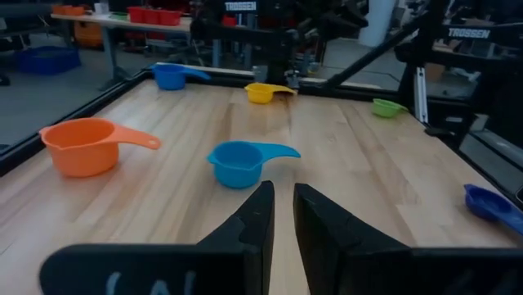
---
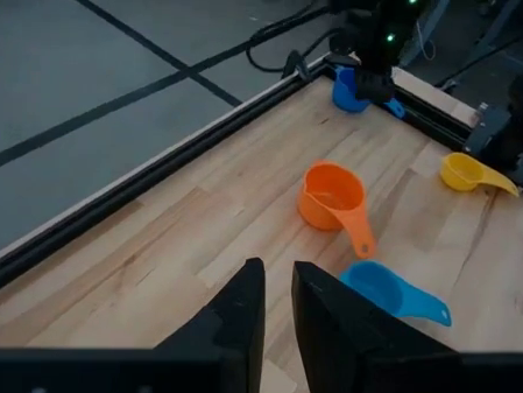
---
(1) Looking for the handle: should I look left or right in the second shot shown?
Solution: Right.
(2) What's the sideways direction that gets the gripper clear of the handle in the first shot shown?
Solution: Right.
